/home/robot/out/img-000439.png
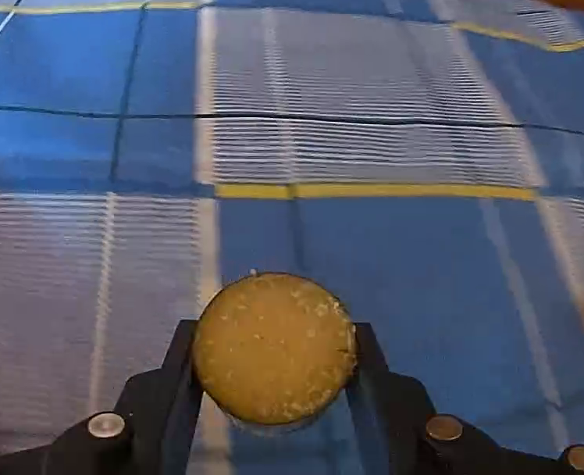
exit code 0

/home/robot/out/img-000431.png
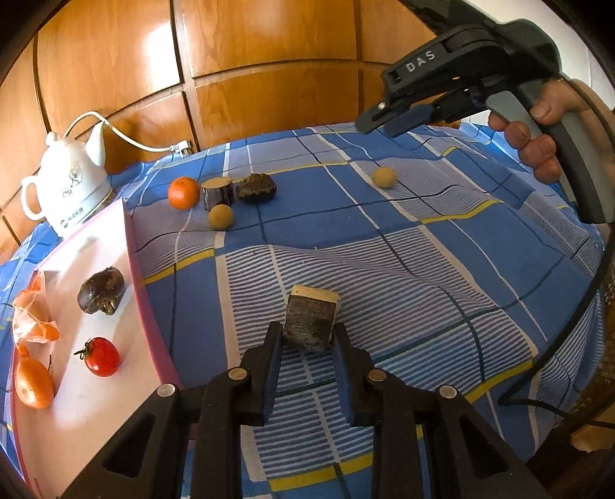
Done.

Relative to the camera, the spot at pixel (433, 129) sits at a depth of 0.47 m.
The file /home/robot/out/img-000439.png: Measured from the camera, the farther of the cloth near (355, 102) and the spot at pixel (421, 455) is the cloth near (355, 102).
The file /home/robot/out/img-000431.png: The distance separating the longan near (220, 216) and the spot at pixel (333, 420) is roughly 0.18 m.
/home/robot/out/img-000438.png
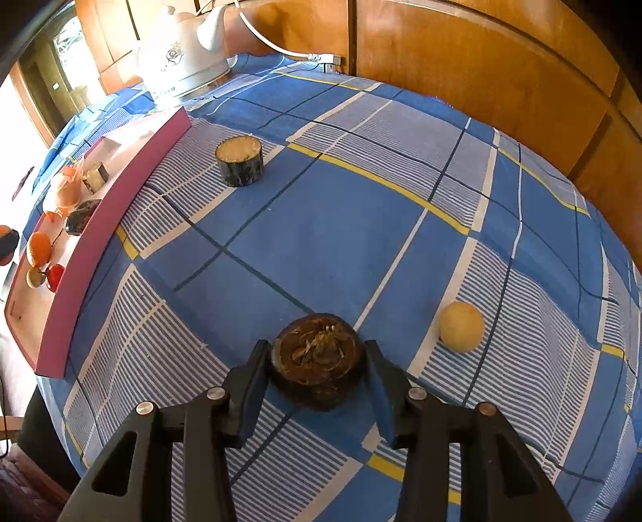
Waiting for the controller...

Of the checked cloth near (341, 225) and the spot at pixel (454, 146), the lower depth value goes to the checked cloth near (341, 225).
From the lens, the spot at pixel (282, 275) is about 0.14 m away.
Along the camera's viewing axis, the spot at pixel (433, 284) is 0.13 m out.
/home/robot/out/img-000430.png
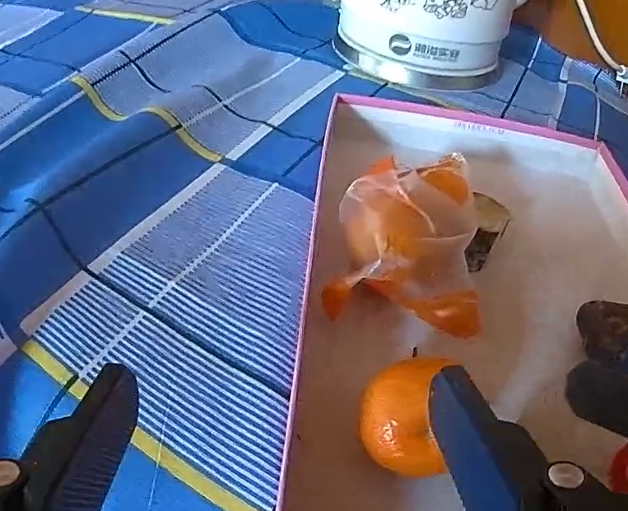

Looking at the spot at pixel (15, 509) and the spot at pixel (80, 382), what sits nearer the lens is the spot at pixel (15, 509).
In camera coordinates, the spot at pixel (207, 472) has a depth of 0.17 m.
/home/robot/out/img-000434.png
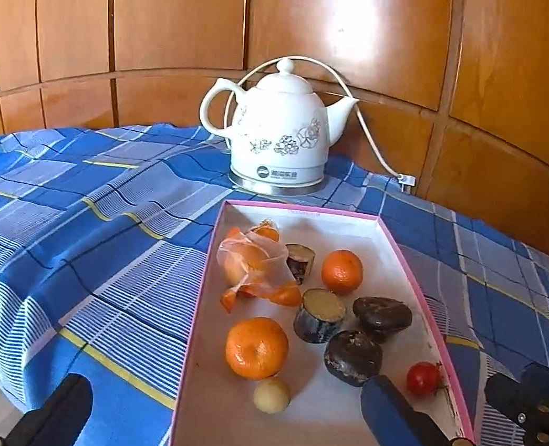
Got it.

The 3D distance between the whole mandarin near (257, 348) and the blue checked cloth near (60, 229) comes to 0.28 m.
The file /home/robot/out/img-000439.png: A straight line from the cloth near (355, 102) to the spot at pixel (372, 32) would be 0.08 m long.
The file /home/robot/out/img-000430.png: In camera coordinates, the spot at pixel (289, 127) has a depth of 0.32 m.
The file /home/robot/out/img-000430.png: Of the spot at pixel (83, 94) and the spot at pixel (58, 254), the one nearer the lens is the spot at pixel (58, 254).
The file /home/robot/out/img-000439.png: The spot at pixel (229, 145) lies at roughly 0.22 m from the camera.
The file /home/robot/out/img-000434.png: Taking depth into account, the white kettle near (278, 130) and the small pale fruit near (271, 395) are 0.34 m apart.
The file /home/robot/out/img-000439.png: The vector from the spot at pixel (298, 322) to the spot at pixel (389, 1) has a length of 0.30 m.
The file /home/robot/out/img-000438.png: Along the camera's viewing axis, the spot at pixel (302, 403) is 0.10 m out.
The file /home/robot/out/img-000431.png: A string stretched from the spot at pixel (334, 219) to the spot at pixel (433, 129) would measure 0.50 m.
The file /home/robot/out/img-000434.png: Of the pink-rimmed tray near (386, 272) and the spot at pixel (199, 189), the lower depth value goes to the pink-rimmed tray near (386, 272).
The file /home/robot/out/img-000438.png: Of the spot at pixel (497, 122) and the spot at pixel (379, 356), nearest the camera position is the spot at pixel (379, 356).
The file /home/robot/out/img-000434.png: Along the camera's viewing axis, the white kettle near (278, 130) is 0.43 m out.
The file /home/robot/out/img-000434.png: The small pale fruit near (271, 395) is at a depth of 0.17 m.
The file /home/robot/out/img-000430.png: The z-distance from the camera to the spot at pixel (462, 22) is 0.35 m.
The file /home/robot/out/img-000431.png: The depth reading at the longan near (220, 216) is 0.20 m.
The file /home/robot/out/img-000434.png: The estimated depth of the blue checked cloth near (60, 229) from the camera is 0.31 m.
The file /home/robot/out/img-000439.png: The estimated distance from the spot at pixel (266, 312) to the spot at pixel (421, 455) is 0.05 m.
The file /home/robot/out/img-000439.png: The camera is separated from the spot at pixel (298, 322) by 0.11 m.
